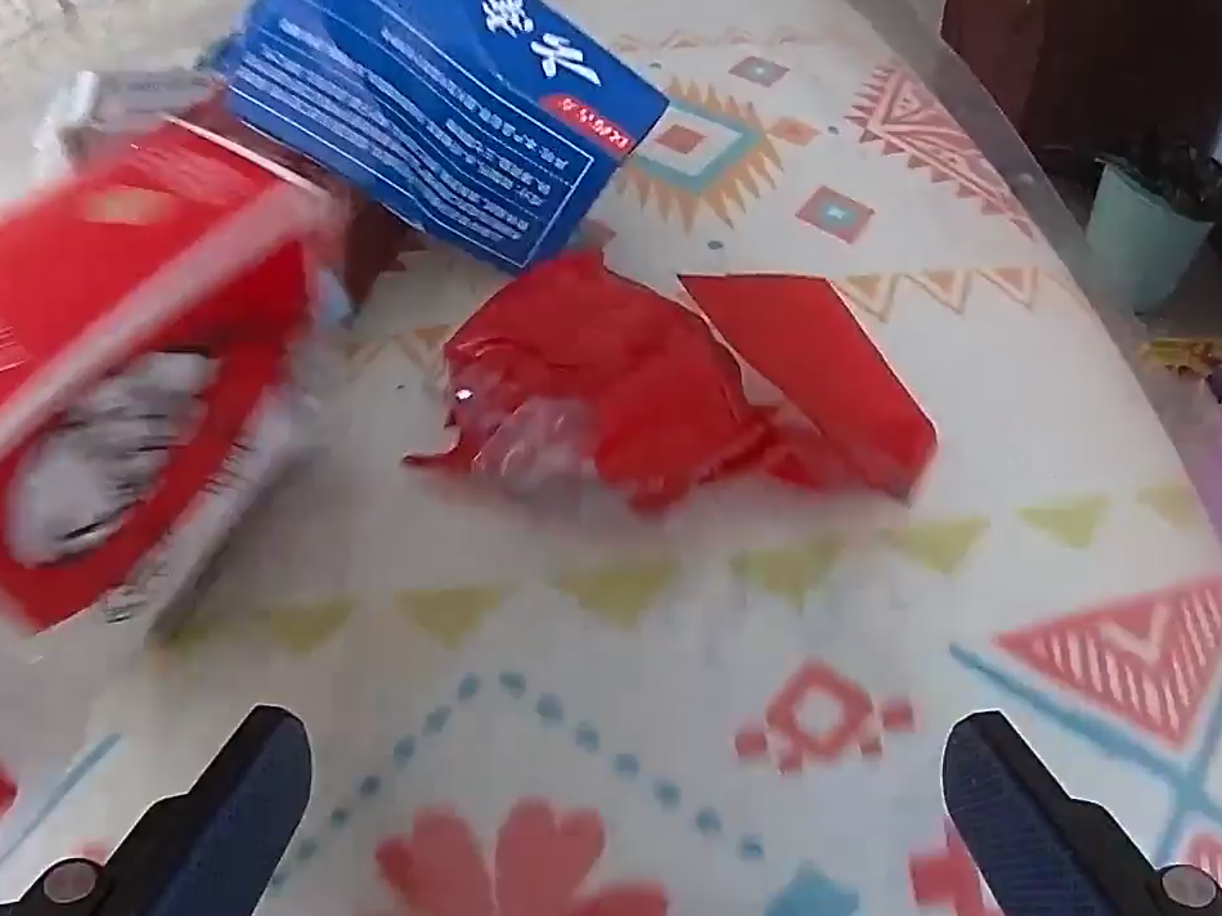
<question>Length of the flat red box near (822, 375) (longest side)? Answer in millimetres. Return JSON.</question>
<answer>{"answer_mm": 52}</answer>
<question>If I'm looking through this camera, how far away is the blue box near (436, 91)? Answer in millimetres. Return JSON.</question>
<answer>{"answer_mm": 152}</answer>
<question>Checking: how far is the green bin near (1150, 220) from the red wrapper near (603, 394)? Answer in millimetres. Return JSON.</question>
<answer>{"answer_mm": 1296}</answer>
